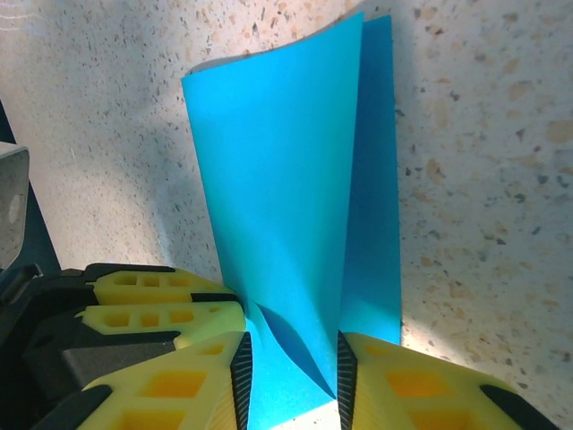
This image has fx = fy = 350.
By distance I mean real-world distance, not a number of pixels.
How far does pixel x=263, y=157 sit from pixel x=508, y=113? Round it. About 0.07 m
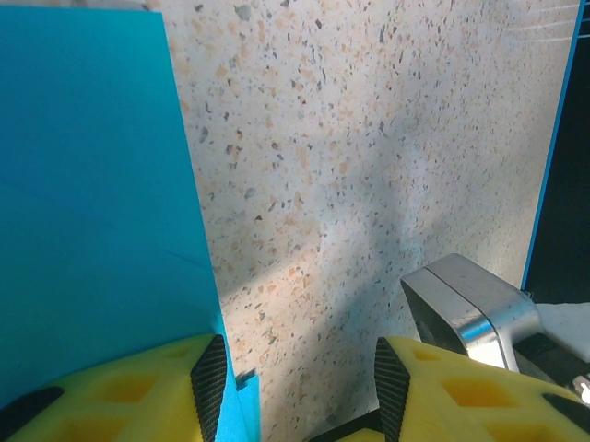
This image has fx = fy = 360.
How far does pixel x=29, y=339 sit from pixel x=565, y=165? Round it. About 0.61 m
